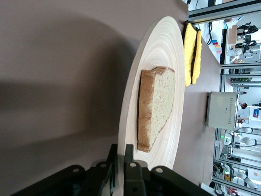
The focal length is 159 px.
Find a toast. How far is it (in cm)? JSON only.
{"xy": [157, 102], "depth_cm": 21.4}
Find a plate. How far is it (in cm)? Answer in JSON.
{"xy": [163, 53], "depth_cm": 25.2}
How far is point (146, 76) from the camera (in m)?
0.190
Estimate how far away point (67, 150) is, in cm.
21.4
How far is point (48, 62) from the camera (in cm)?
18.5
